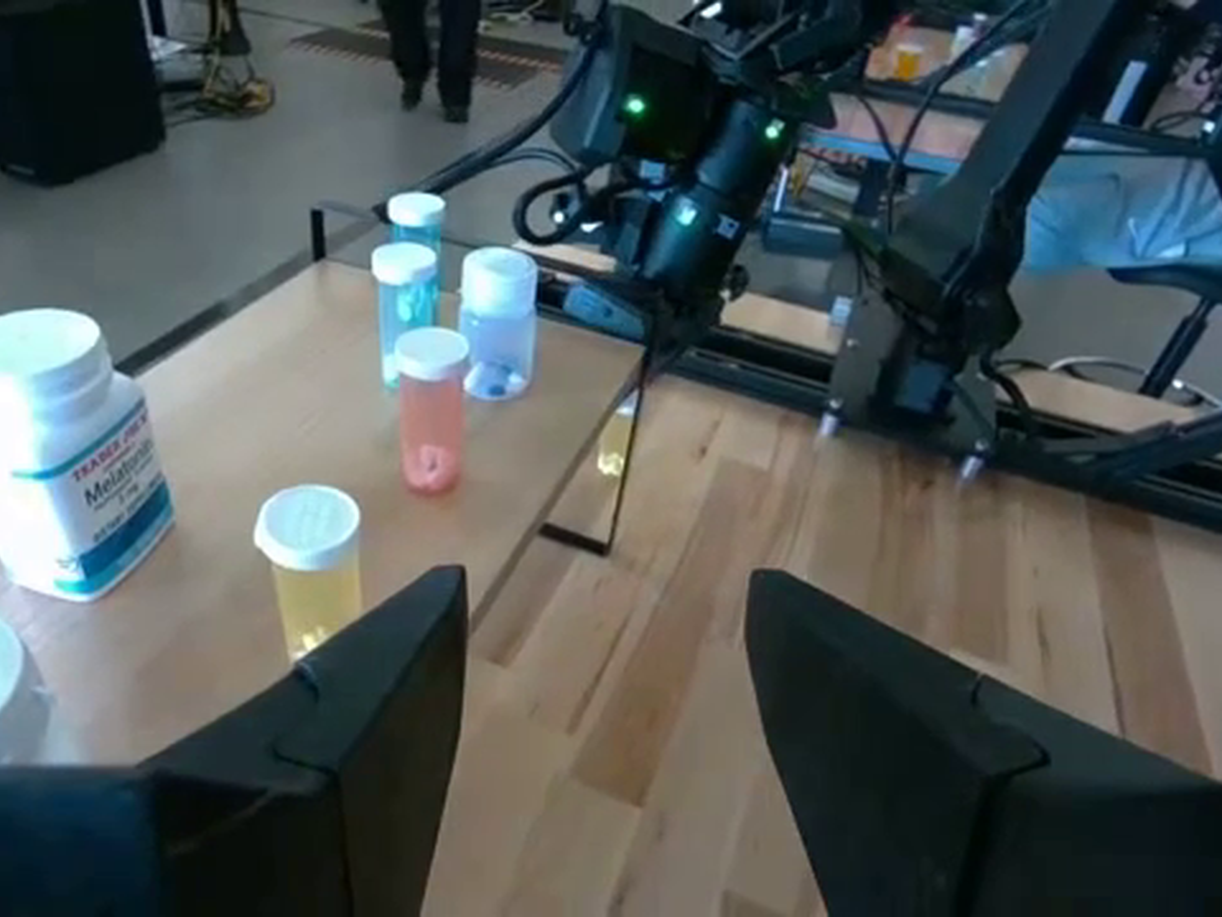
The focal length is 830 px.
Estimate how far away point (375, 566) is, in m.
0.291
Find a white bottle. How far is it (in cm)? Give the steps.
Position in the image: (52, 434)
Edges: (3, 316), (114, 585)
Size in pixels = √((114 − 3)² + (585 − 316)²) = 291 px
True size ≈ 8.9 cm
Distance = focal length × true size ÷ size in pixels = 830 × 8.9 ÷ 291 = 25.4 cm
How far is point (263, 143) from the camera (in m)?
3.309
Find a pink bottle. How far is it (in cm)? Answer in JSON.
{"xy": [431, 347], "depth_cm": 29.4}
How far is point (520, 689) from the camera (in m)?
0.433
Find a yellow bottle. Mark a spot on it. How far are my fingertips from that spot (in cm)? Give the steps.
Where the fingertips would meet: pixel (624, 610), depth ≈ 11.0 cm
Yellow bottle: pixel (306, 533), depth ≈ 21.7 cm
Ahead = object depth − fingertip depth = 21.7 − 11.0 = 10.7 cm
Right of the fingertips ≈ -7.4 cm
Down from the fingertips ≈ -0.1 cm
Distance = √(ahead² + right² + down²) = √(10.7² + (-7.4)² + (-0.1)²) = 13.0 cm
